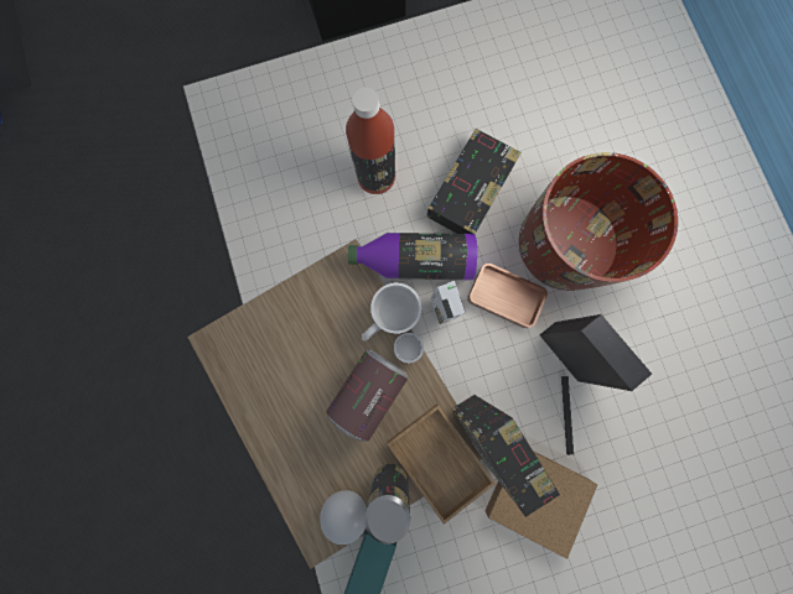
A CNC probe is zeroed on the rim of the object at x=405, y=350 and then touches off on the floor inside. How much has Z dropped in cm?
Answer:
1.4
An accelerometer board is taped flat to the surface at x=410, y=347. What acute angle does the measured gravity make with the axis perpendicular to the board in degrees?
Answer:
0
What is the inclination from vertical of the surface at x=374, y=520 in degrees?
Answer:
88
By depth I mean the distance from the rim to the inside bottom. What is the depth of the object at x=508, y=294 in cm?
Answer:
1.9
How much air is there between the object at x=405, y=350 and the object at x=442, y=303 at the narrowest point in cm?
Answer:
3.8
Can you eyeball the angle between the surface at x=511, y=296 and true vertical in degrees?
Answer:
90
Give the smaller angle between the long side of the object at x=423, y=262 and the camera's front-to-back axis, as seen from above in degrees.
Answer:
85
